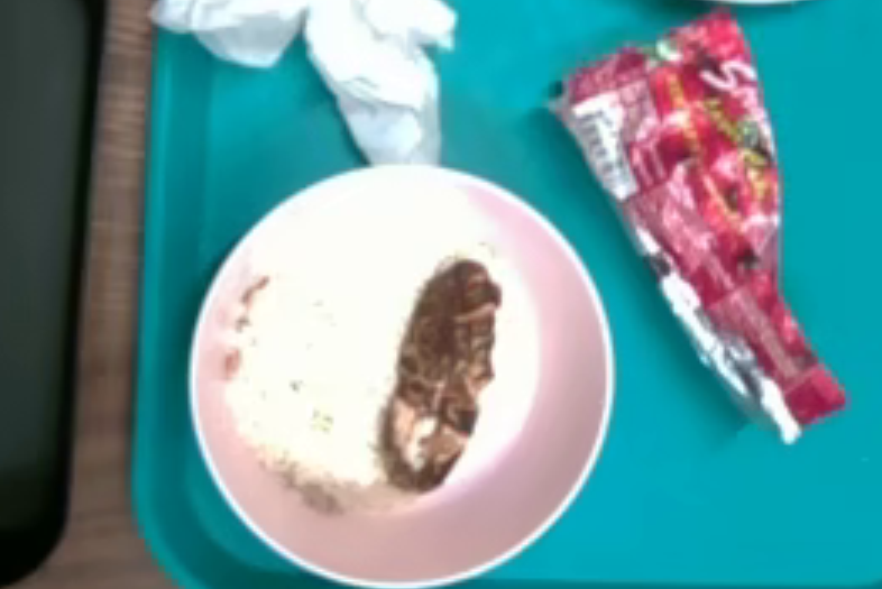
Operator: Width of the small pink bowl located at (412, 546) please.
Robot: Approximately 12.2 cm.
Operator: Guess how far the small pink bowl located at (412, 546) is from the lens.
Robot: Approximately 33.1 cm.
